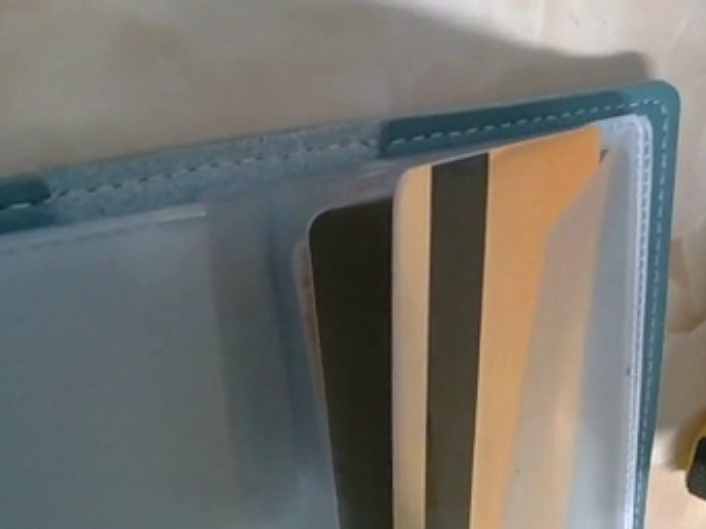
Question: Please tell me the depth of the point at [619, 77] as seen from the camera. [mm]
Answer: Around 136 millimeters.

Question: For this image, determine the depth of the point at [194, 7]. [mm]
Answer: About 96 millimeters from the camera.

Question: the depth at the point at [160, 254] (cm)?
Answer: Around 9.9 centimeters.

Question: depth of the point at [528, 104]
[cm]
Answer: Its depth is about 12.6 centimeters.

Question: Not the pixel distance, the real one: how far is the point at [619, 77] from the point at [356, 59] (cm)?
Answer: ~5.2 centimeters

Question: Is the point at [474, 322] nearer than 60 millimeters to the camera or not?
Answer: No.

